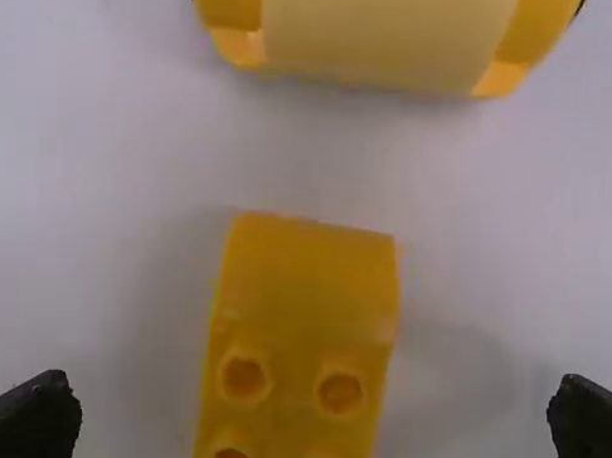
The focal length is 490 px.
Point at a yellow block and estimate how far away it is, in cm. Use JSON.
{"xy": [296, 318], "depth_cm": 8.2}
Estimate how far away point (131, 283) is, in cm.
10.4
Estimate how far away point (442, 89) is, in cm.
7.7
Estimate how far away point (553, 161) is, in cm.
10.1
